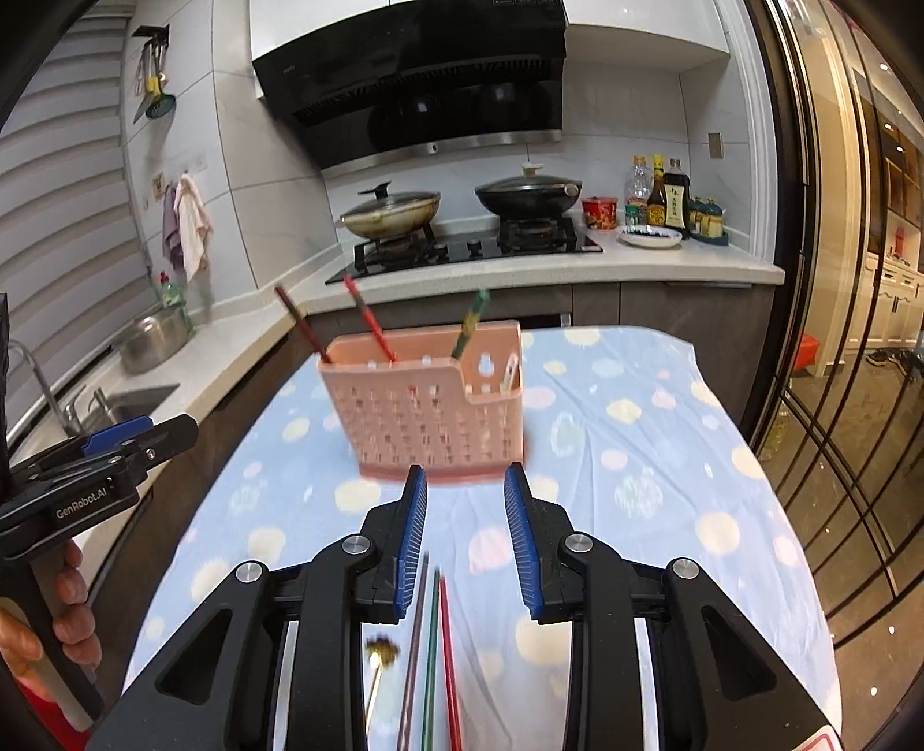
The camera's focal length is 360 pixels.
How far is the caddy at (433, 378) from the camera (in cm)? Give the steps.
Physical size ≈ 18.9 cm
Endpoints: (323, 382), (521, 376)
Apparent size = √((521 − 323)² + (382 − 376)²) = 198 px
Distance = focal length × physical size / apparent size = 360 × 18.9 / 198 = 34.4 cm
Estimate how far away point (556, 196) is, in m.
0.83
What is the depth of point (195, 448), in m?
0.50
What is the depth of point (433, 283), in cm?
80.4
